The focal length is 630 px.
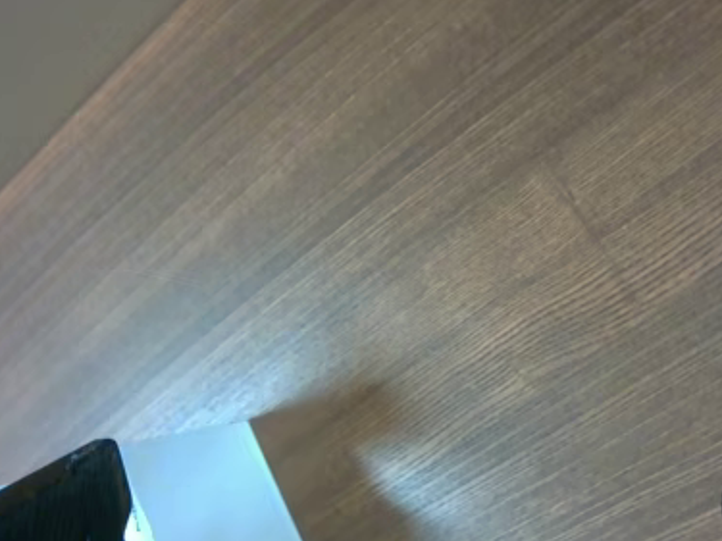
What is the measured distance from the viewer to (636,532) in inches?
11.94

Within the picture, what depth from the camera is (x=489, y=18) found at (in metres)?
0.367

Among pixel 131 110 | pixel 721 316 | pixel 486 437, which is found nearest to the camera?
pixel 721 316

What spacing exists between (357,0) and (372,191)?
0.133 metres

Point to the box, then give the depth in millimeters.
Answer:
(218, 507), 353 millimeters

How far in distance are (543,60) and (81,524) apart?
33.5 cm

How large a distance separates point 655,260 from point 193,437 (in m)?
0.274

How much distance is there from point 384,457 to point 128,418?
20.3 cm

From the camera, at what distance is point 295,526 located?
396 mm

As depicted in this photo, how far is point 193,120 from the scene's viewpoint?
47.2cm

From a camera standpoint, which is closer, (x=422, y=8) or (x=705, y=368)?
(x=705, y=368)

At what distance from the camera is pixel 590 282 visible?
0.325 m

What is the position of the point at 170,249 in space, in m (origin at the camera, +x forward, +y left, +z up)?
(0.469, 0.135, 0.016)

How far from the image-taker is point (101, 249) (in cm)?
50.2

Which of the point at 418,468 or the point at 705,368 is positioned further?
the point at 418,468

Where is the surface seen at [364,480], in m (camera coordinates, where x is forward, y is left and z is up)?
(0.378, -0.004, -0.124)

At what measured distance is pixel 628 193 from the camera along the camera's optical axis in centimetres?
31.9

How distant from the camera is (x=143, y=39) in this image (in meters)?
0.503
